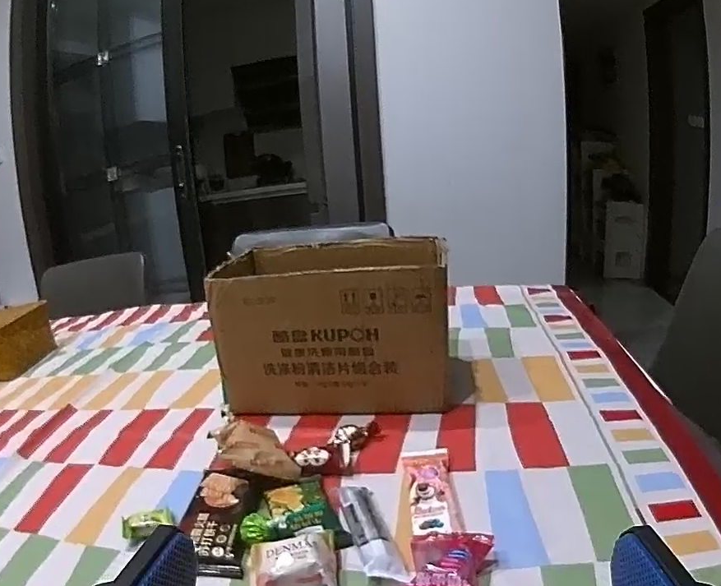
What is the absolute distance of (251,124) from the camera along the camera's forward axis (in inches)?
152.22

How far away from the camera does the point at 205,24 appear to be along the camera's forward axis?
3.581 metres

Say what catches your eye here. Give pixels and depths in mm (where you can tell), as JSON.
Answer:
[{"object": "long pink bar", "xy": [427, 495], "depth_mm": 354}, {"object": "open cardboard box", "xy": [335, 343], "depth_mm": 479}, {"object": "small green packet", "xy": [148, 521]}, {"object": "pink packet", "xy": [446, 569], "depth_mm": 254}, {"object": "black packet", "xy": [220, 523], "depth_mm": 334}, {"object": "white DENMA packet", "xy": [292, 565], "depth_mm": 279}]

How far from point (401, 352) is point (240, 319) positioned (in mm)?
160

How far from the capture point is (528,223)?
63.45 inches

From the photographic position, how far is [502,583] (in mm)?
271

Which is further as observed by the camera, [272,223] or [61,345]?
[272,223]

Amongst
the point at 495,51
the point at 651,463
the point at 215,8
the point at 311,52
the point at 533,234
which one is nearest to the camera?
the point at 651,463

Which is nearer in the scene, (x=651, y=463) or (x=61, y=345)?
(x=651, y=463)

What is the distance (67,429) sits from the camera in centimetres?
53.1

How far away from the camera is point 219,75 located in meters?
3.712

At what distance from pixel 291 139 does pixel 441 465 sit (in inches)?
150.29

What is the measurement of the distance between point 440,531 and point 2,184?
2.398 m

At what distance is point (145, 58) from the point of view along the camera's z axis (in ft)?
5.752

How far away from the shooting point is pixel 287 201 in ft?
12.361

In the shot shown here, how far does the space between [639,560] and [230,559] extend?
29.5 cm

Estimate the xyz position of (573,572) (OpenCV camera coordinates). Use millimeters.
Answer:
(137, 177, 269)

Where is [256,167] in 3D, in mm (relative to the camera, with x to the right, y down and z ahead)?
(-851, -1039, 4003)
